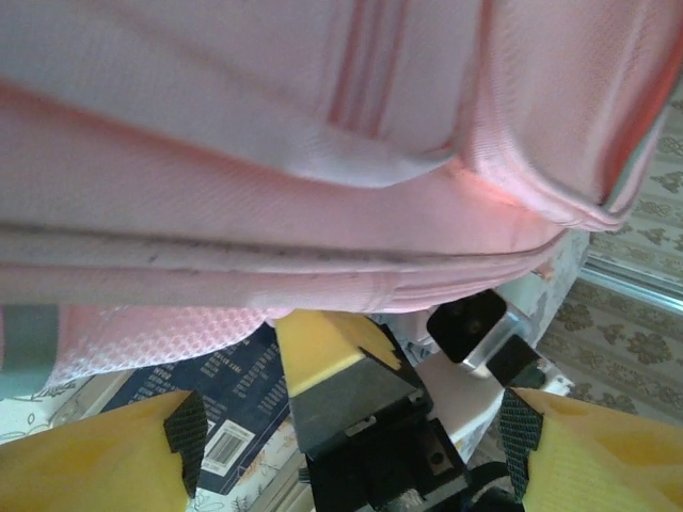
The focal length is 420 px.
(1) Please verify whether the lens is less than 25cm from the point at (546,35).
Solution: yes
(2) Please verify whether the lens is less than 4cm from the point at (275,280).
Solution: no
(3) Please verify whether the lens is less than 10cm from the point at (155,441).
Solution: yes
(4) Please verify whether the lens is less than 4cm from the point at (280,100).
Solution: no
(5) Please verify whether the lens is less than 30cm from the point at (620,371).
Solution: no
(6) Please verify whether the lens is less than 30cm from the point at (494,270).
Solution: yes
